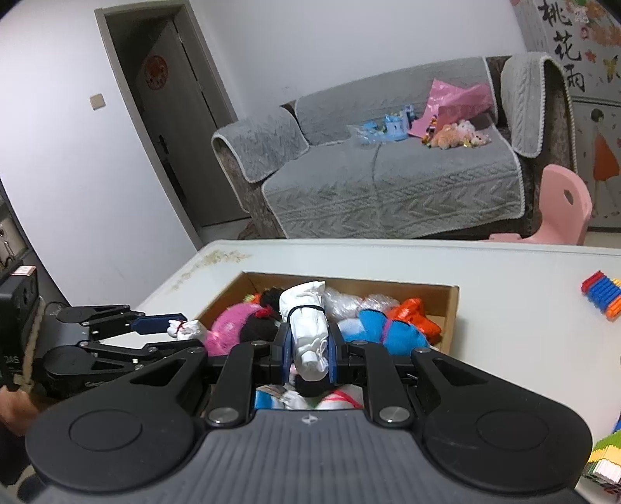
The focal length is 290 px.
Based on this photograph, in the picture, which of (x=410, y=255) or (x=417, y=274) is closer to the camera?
(x=417, y=274)

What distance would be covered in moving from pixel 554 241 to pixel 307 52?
1.645 meters

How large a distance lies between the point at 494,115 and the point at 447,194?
0.585m

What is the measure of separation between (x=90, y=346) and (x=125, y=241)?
1.440 m

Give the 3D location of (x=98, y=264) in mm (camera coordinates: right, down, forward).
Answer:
(-1093, -2, 1208)

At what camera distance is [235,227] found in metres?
2.360

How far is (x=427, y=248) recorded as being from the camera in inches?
16.38

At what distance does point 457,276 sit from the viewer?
1.131 feet

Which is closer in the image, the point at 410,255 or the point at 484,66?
the point at 410,255

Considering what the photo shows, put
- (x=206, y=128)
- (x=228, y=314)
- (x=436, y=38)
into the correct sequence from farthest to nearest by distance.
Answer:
(x=206, y=128) → (x=436, y=38) → (x=228, y=314)

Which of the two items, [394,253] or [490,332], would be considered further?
[394,253]

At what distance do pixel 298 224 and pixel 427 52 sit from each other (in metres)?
1.170

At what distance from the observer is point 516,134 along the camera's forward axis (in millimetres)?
683

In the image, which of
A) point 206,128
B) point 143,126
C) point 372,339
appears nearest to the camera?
point 372,339

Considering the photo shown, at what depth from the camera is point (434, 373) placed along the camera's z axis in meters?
0.072

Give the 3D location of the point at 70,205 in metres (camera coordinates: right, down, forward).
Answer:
(-1.189, -0.296, 1.049)

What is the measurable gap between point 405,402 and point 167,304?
0.603m

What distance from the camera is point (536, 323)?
235 millimetres

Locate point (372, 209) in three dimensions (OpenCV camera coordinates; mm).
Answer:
(252, -219, 1127)

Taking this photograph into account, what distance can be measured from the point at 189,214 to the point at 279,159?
62.29 inches

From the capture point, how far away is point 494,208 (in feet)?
2.776

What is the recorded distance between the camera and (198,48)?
1.558 meters

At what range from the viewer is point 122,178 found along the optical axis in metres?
1.291
